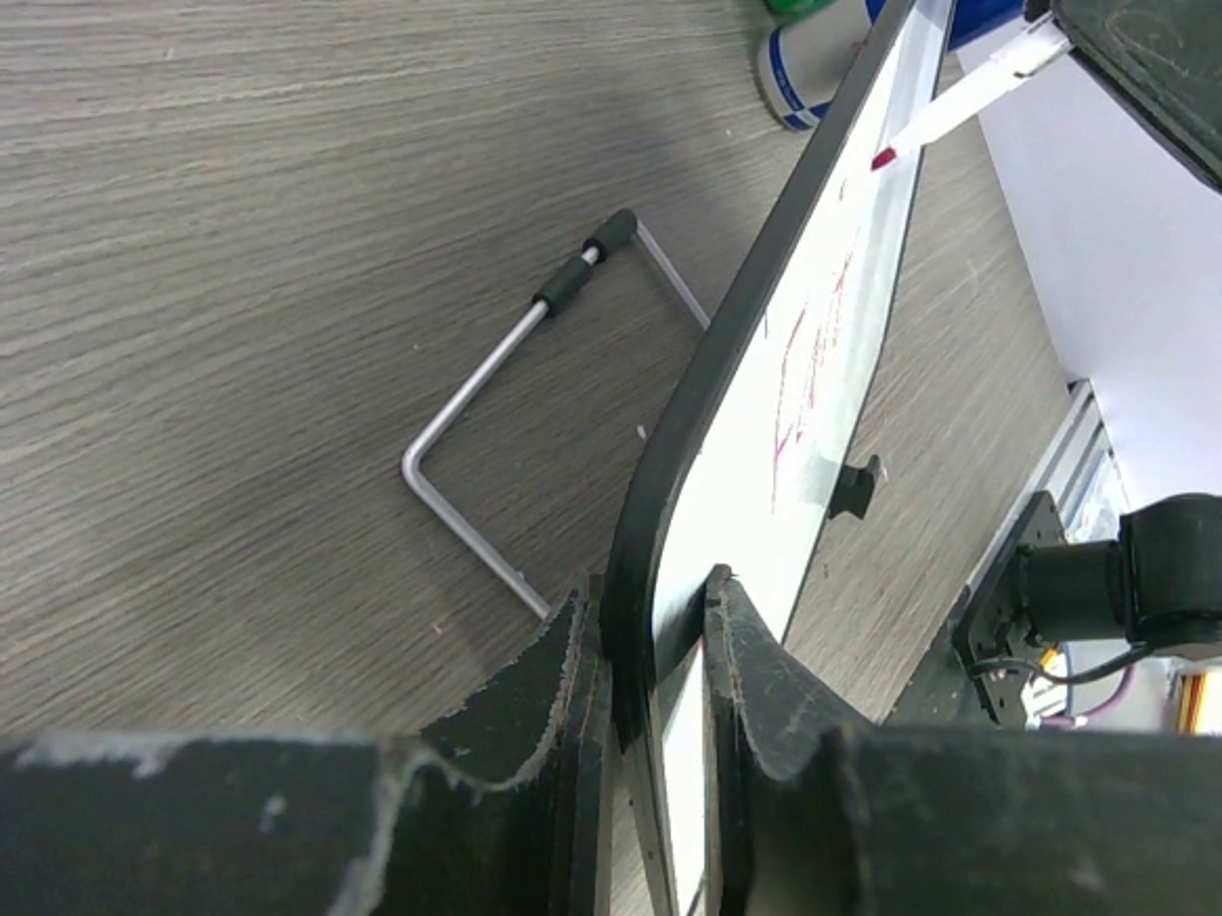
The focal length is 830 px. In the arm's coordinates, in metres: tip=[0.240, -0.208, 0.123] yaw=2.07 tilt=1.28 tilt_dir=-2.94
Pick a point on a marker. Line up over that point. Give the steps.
Marker: pixel (1040, 47)
Going straight down, the gripper lands at: (372, 641)
Error right in the image ≈ 0.068 m
Error up in the image ≈ 0.128 m
Image right, in the arm's axes = (cos(yaw), sin(yaw)) = (cos(2.07), sin(2.07)) = (-0.479, 0.878)
Image up, in the arm's axes = (-sin(yaw), cos(yaw)) = (-0.878, -0.479)
Move = error right * image right + error up * image up = 0.068 * (-0.479, 0.878) + 0.128 * (-0.878, -0.479) = (-0.145, -0.002) m
New position = tip + move = (0.240, -0.208) + (-0.145, -0.002) = (0.095, -0.210) m
Length of the move = sqrt((-0.145)^2 + (-0.002)^2) = 0.145 m
Already lined up (within 0.02 m)? 0.145 >= 0.02, so no
